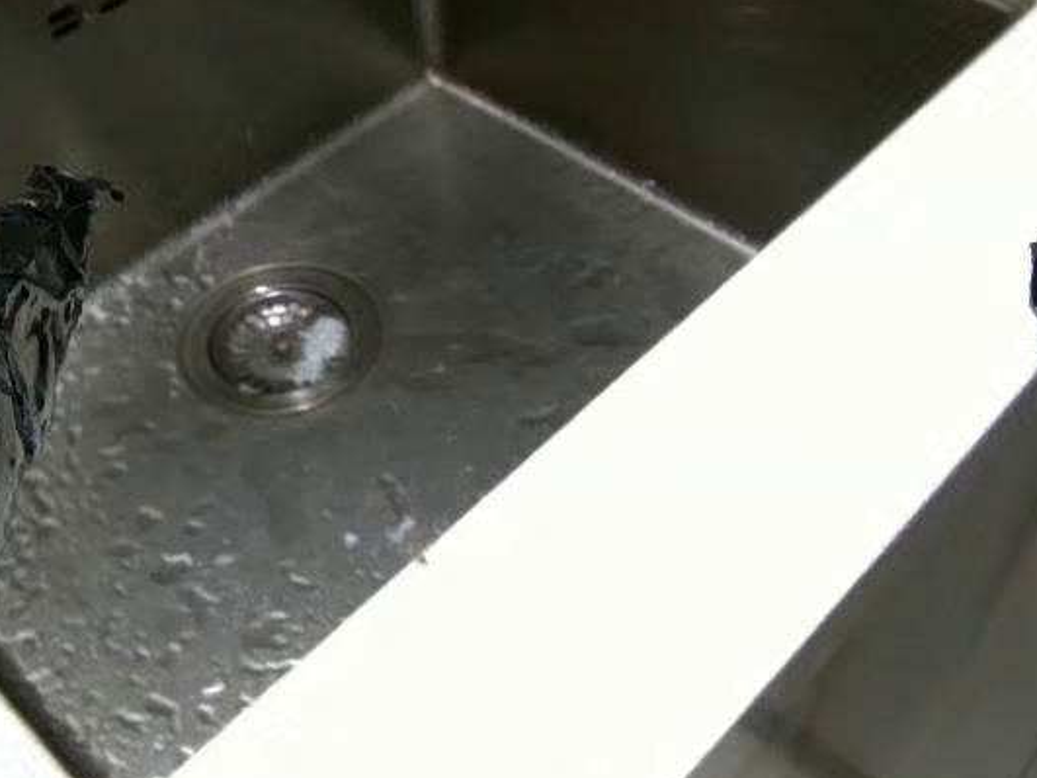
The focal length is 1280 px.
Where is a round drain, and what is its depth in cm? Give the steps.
Pixel: (282, 333)
Edges: (182, 340), (377, 340)
Span in pixels = 377 - 182 = 195 px
Physical span ≈ 11.2 cm
Distance from the camera = focal length * physical span / span in pixels = 1280 * 11.2 / 195 = 73.5 cm
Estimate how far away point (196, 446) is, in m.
0.686
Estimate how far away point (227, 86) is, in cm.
76.4
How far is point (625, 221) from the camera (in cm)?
78.3
